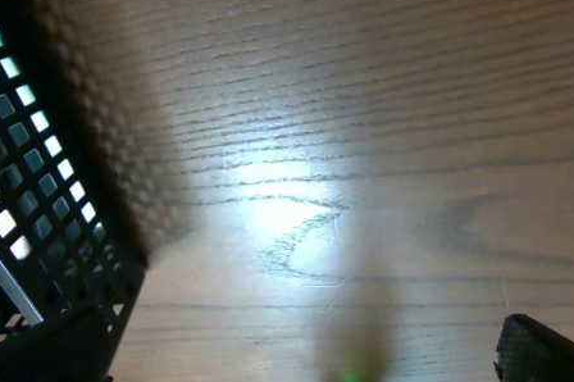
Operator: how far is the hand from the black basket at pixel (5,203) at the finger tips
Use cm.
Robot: Around 13.0 centimeters, I'd say.
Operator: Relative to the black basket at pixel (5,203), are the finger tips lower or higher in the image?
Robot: In the image, the finger tips appear lower than the black basket at pixel (5,203).
